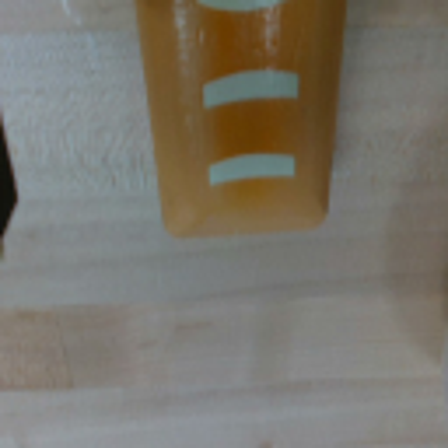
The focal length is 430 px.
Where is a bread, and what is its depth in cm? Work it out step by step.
Pixel: (243, 113)
Edges: (152, 119), (334, 119)
Size in pixels = 334 - 152 = 182 px
Real size ~ 4.2 cm
Depth = focal length * real size / size in pixels = 430 * 4.2 / 182 = 9.9 cm
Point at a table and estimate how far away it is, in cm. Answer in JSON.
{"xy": [229, 334], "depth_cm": 15.9}
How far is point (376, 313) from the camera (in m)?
0.156
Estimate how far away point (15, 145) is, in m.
0.122
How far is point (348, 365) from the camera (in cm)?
16.8
